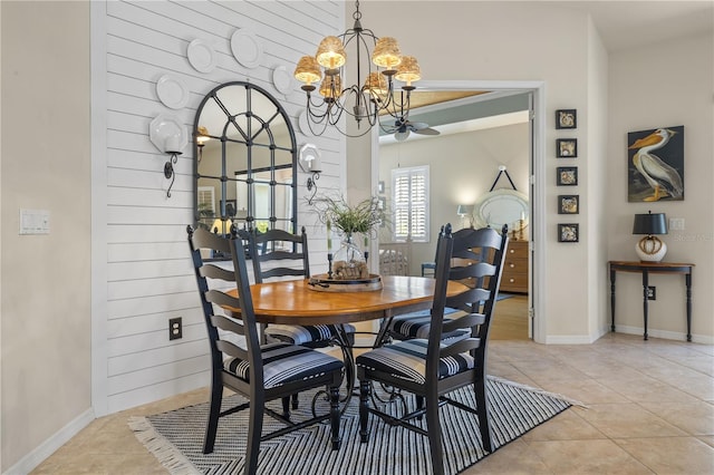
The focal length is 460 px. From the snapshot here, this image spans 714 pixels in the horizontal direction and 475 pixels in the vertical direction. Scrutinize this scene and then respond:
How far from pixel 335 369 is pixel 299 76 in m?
1.55

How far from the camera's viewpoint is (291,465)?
6.48ft

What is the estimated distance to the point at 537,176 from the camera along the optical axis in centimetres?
408

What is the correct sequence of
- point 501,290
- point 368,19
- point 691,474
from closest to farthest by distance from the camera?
1. point 691,474
2. point 368,19
3. point 501,290

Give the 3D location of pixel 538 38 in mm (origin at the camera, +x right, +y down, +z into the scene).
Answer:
(1600, -1757, 4035)

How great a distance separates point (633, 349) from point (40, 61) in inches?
179

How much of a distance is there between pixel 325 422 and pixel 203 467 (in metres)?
0.66

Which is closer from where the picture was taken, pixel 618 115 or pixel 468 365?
pixel 468 365

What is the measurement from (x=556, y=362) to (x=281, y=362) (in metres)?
2.46

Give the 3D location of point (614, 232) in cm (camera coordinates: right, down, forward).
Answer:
(257, -5, 457)

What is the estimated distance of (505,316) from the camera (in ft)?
17.6

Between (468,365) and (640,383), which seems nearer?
(468,365)

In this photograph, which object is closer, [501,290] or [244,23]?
[244,23]

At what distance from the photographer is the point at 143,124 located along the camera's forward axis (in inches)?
106

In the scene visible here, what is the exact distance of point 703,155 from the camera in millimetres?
4125

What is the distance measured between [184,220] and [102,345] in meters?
0.86

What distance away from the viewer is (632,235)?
4492 millimetres

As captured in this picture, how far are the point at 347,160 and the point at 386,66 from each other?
1.69 metres

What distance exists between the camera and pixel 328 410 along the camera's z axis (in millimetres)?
2568

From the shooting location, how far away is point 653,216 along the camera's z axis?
4156 millimetres

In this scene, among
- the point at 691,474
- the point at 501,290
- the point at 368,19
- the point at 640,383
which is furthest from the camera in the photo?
the point at 501,290

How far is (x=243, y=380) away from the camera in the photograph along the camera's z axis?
1868mm

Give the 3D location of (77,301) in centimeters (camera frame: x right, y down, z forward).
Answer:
(-143, 33, 235)
